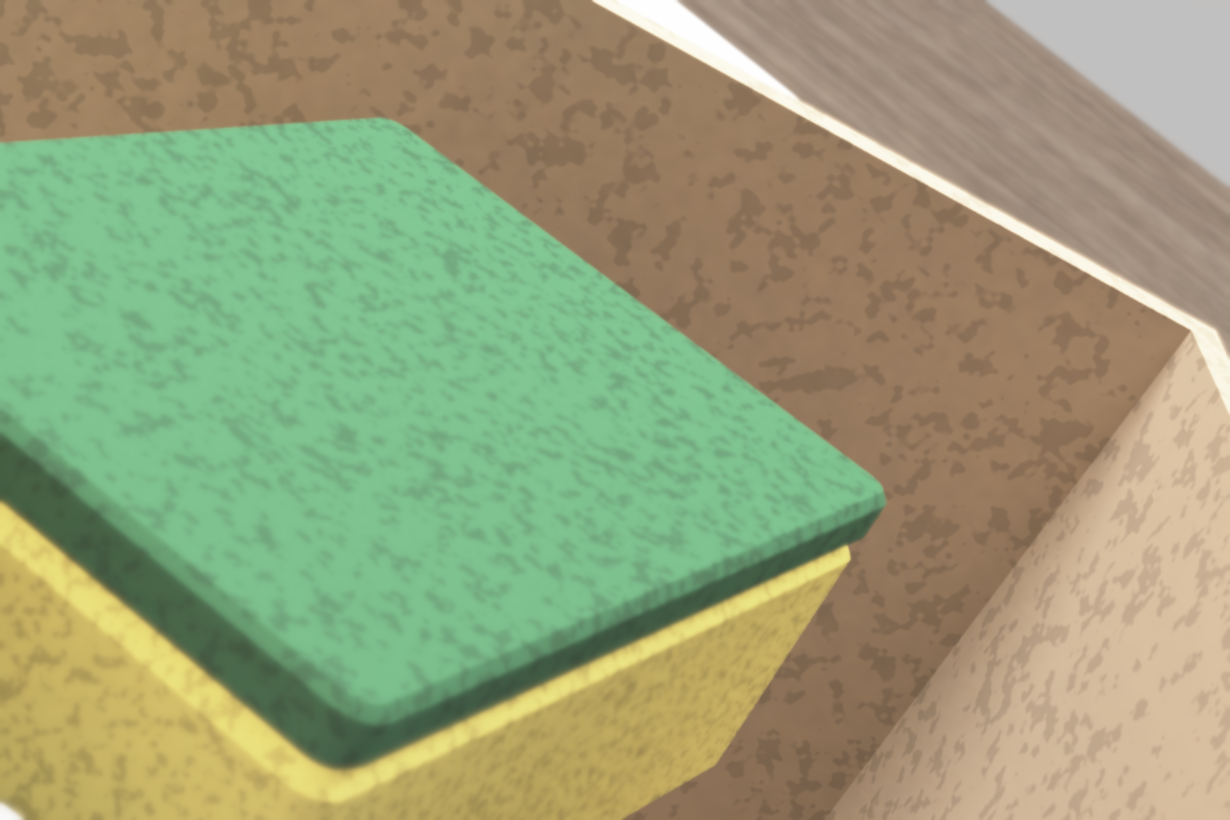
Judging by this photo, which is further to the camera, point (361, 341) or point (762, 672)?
point (762, 672)

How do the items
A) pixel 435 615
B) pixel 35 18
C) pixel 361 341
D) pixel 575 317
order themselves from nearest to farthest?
pixel 435 615
pixel 361 341
pixel 575 317
pixel 35 18

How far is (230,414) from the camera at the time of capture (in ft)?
0.760

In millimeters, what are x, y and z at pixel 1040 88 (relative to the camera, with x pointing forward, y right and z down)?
(4566, 656, -496)

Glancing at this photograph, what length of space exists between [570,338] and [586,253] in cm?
7.5

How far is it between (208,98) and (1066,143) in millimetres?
4111

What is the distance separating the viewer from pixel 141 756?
0.690 feet

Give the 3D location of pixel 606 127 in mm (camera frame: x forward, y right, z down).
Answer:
(353, -1, -34)

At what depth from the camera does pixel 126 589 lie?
209 millimetres

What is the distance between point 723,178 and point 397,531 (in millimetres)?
136

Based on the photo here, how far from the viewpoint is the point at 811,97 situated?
3.875 m

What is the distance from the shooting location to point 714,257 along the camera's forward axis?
36.1 cm

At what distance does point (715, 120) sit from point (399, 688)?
15.7 cm

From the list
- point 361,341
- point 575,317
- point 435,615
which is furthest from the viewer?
point 575,317

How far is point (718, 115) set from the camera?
353mm

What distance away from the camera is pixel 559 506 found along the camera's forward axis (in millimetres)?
250

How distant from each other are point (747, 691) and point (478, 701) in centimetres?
8.1

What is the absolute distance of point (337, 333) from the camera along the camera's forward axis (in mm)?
257

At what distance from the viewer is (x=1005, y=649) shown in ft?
1.225

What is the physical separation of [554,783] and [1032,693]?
120mm

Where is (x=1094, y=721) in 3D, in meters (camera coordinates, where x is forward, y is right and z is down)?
(0.342, 0.055, 0.036)

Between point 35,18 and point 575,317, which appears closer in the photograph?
point 575,317
